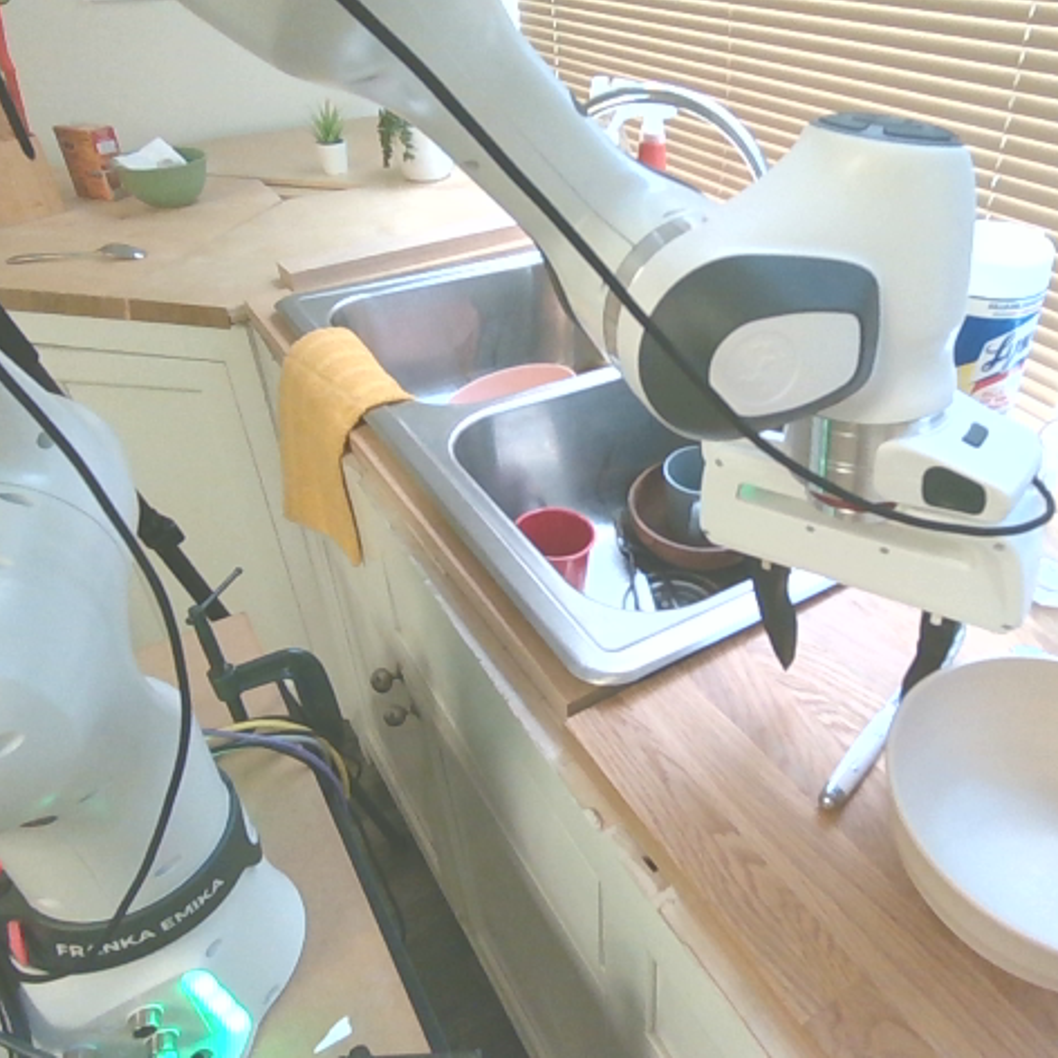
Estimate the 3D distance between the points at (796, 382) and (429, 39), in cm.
19.4
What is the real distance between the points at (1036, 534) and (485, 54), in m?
0.346
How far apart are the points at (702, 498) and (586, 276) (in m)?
0.173
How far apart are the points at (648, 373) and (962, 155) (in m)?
0.162
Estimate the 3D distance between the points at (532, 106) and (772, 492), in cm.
24.5
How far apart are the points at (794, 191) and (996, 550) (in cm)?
20.8
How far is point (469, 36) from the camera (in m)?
0.358
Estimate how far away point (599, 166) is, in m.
0.435
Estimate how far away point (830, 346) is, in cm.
37.6
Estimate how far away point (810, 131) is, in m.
0.384
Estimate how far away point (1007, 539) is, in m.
0.438
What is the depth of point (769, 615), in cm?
58.3
